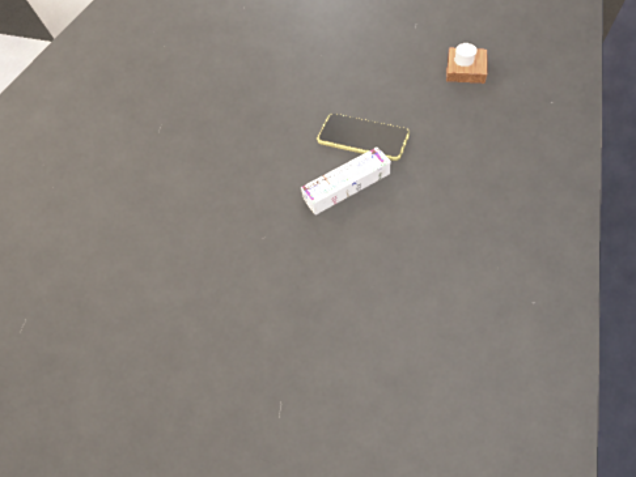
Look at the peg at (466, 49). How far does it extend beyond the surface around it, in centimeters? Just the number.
2
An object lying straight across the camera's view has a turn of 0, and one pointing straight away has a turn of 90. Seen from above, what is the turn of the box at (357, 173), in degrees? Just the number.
31
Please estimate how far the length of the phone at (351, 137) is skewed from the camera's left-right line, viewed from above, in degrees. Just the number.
22
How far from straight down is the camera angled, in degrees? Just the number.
32
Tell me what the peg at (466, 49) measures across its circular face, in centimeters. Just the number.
3
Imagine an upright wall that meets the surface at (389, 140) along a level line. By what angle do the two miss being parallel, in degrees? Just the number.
90
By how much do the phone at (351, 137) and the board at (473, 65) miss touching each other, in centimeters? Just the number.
14
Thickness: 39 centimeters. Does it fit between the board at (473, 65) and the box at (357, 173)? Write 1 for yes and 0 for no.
0
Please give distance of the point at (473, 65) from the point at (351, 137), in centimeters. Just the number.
26
